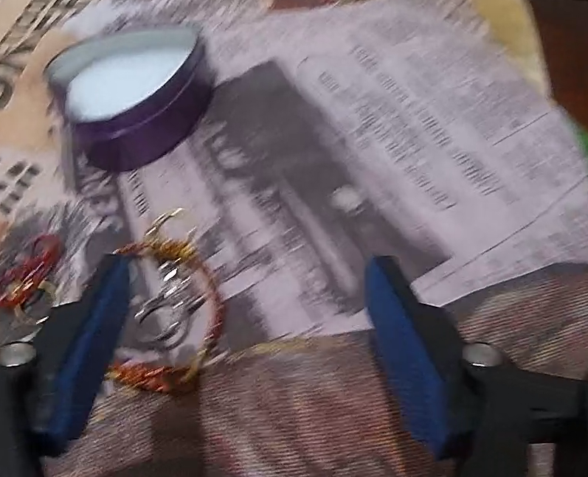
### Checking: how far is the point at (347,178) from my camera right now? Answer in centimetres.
20.4 centimetres

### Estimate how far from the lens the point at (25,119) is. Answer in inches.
9.7 inches

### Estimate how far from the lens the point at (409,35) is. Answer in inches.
11.0 inches

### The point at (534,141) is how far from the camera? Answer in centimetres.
22.3 centimetres

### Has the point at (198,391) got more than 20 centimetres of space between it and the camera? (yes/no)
No

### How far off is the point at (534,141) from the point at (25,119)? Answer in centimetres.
30.6 centimetres

